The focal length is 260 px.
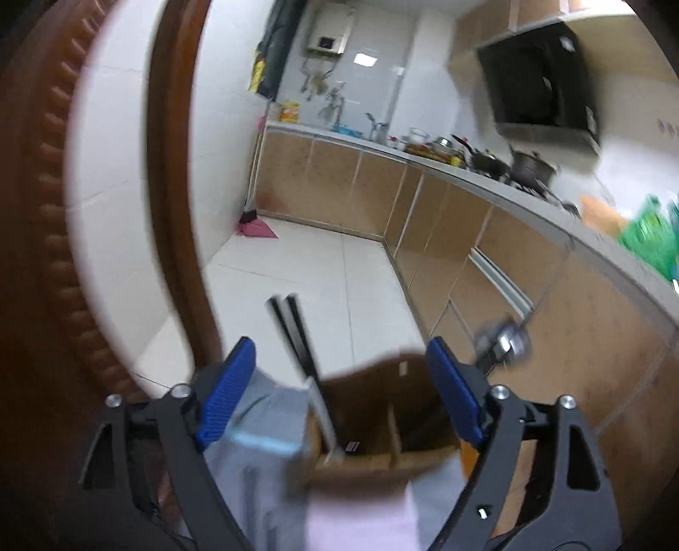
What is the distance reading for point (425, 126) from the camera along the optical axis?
194.7cm

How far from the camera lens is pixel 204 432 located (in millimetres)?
62

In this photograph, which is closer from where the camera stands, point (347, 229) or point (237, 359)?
point (237, 359)

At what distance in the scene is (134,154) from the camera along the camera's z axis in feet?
1.589

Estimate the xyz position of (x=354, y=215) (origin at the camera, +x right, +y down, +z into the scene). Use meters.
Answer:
(0.105, -0.451, 2.144)

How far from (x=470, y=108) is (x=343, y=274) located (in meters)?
1.821

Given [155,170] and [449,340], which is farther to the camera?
[449,340]

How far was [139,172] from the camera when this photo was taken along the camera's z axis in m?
0.536

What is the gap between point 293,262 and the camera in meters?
1.588

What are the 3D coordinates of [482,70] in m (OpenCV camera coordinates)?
(0.980, -1.385, 1.214)

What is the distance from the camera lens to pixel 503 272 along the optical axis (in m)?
0.753

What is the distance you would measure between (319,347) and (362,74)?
2.372 metres

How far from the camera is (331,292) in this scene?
140.4 cm

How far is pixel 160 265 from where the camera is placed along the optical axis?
0.605ft

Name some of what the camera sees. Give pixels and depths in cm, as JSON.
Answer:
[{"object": "counter", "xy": [545, 210], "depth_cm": 57.2}, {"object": "holder", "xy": [381, 416], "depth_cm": 22.1}]

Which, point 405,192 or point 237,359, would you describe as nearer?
point 237,359

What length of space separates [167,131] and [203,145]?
964 millimetres

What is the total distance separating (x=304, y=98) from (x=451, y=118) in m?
1.381
